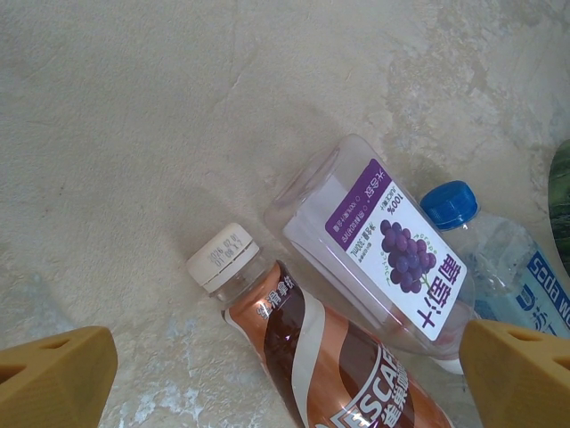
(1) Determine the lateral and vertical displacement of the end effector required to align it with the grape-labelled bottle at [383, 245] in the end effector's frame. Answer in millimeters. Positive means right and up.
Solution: (52, -23)
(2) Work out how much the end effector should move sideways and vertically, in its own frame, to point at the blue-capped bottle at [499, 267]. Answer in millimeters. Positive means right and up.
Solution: (132, -51)
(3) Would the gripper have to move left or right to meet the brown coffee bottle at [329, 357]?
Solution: right
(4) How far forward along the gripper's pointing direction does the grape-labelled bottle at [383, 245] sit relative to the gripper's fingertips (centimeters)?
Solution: 8.6
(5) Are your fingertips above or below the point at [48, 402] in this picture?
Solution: above
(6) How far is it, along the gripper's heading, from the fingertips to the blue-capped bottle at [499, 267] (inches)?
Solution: 4.2
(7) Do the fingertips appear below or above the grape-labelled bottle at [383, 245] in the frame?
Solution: below
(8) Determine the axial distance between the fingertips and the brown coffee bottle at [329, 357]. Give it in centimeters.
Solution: 3.8
